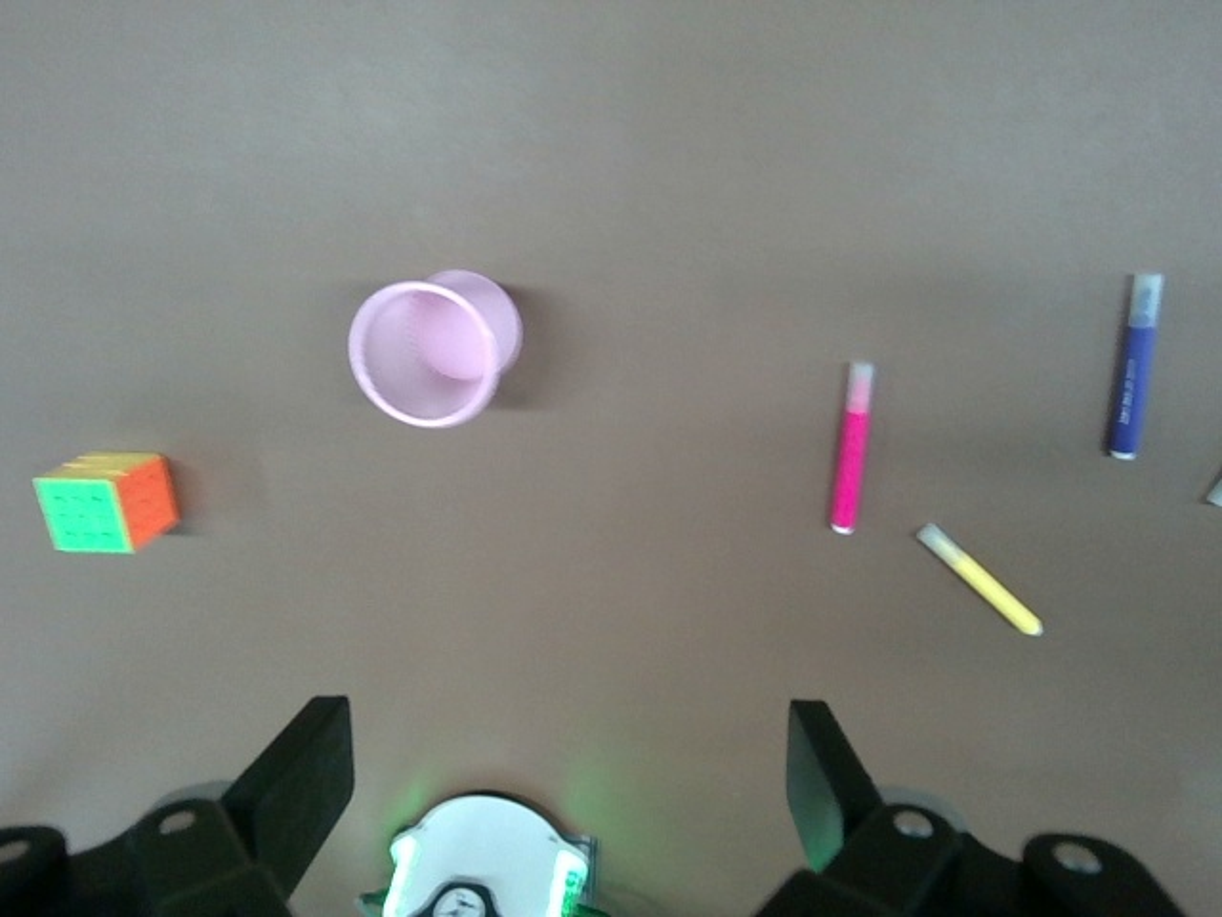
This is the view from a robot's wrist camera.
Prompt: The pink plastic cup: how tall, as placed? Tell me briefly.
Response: It's 9.9 cm tall.

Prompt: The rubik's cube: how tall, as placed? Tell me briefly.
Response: I'd say 6.0 cm.

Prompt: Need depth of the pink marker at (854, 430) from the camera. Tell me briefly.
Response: It's roughly 54.1 cm from the lens.

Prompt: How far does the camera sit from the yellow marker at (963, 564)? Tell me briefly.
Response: The camera is 57.6 cm from the yellow marker at (963, 564).

